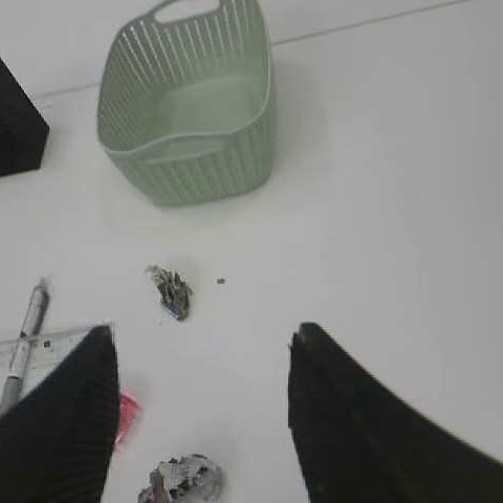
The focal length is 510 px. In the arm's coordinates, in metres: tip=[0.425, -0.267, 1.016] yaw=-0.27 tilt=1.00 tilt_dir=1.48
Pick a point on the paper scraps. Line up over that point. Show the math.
Paper scraps: pixel (170, 292)
Going straight down, the gripper lands at: (299, 469)
Offset right in the image: about -0.088 m
Offset up in the image: about 0.132 m
Image right, in the arm's axes = (cos(yaw), sin(yaw)) = (cos(-0.27), sin(-0.27)) = (0.964, -0.267)
Image up, in the arm's axes = (-sin(yaw), cos(yaw)) = (0.267, 0.964)
Move = offset right * image right + offset up * image up = -0.088 * (0.964, -0.267) + 0.132 * (0.267, 0.964) = (-0.050, 0.151) m
Goal = tip + move = (0.425, -0.267) + (-0.050, 0.151) = (0.375, -0.116) m
Distance to move = sqrt((-0.050)^2 + 0.151^2) = 0.159 m
Lined up before moving (within 0.02 m)? 0.159 >= 0.02, so no
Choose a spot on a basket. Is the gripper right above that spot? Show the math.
Basket: pixel (203, 169)
Going straight down, the gripper lands at: (299, 469)
Offset right in the image: about -0.050 m
Offset up in the image: about 0.224 m
Image right, in the arm's axes = (cos(yaw), sin(yaw)) = (cos(-0.27), sin(-0.27)) = (0.964, -0.267)
Image up, in the arm's axes = (-sin(yaw), cos(yaw)) = (0.267, 0.964)
Move = offset right * image right + offset up * image up = -0.050 * (0.964, -0.267) + 0.224 * (0.267, 0.964) = (0.012, 0.229) m
Goal = tip + move = (0.425, -0.267) + (0.012, 0.229) = (0.437, -0.038) m
Distance to move = sqrt(0.012^2 + 0.229^2) = 0.229 m
Lined up (within 0.02 m)? 0.229 >= 0.02, so no
